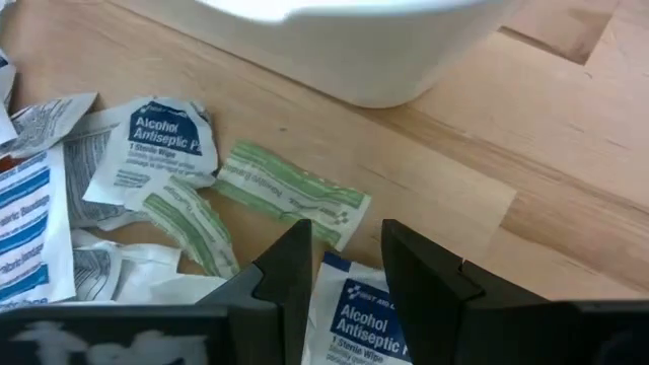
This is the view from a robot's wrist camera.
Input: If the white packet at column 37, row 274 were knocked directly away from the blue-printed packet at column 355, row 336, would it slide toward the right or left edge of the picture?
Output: left
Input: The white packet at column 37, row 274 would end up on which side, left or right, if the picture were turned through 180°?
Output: right
